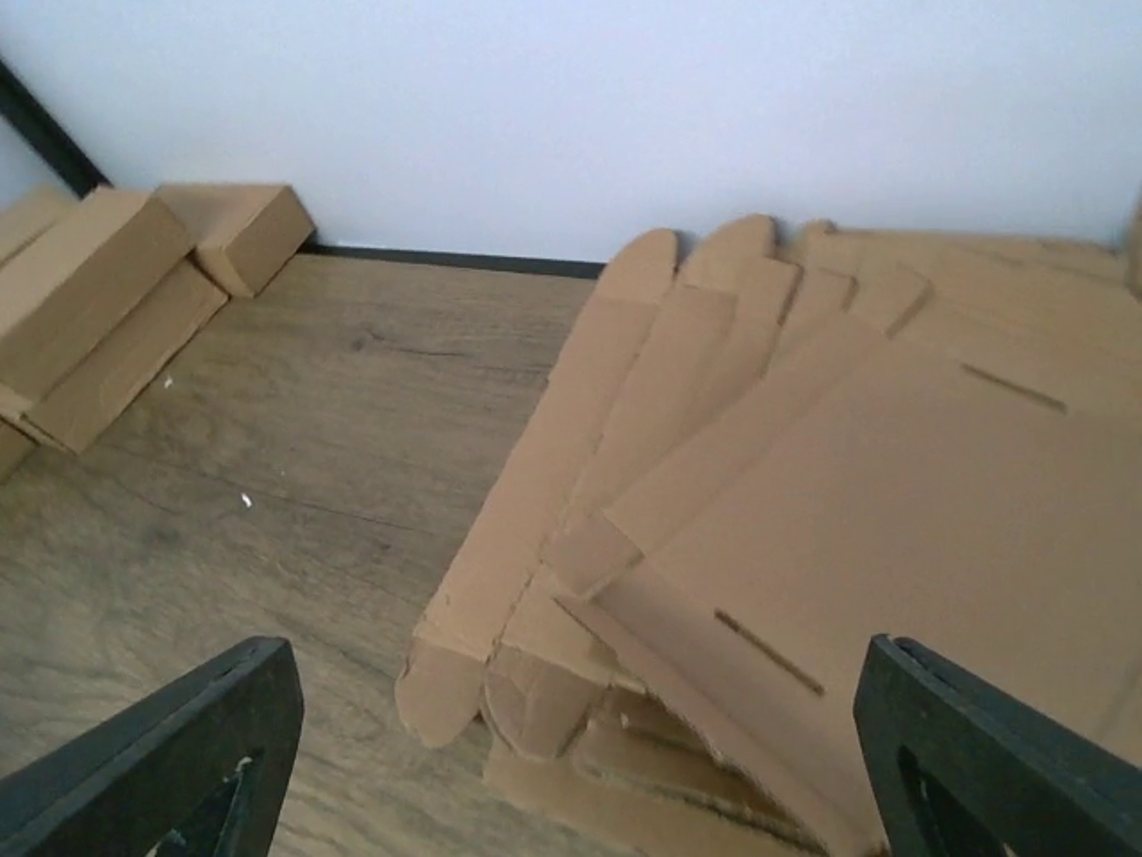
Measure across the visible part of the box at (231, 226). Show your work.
Actual size ~ 10.0 cm
Opposite edges: (194, 248), (293, 191)
Size in pixels = sqrt((293 - 194)**2 + (248 - 191)**2) = 114 px
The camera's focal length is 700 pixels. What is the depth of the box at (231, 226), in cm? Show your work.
Distance = focal length * actual size / size in pixels = 700 * 10.0 / 114 = 61.4 cm
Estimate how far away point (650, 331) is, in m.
0.449
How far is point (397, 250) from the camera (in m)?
0.623
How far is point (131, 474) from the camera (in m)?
0.518
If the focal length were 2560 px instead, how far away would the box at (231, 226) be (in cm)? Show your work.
Distance = focal length * actual size / size in pixels = 2560 * 10.0 / 114 = 224.6 cm
